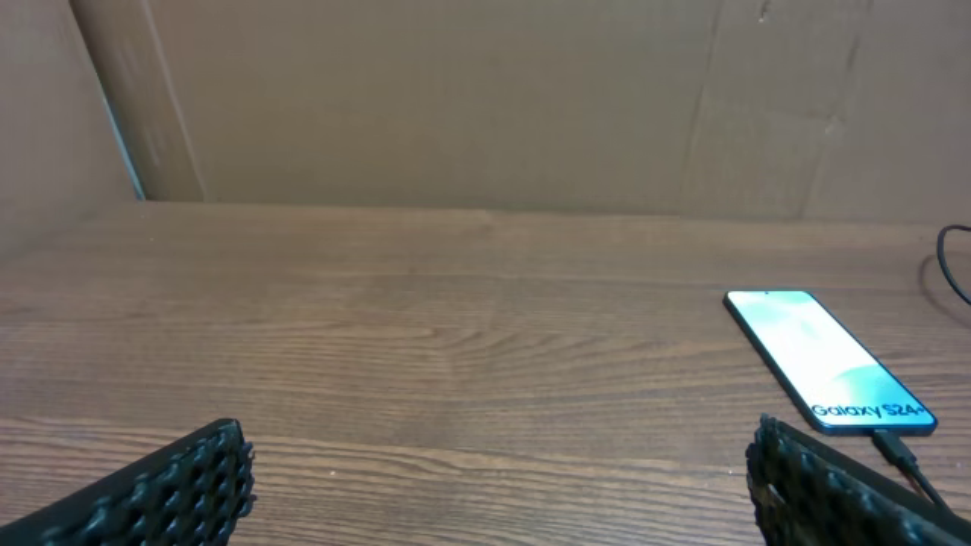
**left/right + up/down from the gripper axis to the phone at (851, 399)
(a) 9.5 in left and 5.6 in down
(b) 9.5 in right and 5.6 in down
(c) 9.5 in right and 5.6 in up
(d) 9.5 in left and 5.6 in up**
(b) 9.5 in right and 5.6 in down

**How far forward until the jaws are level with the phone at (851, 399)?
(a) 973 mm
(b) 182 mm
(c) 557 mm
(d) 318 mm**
(b) 182 mm

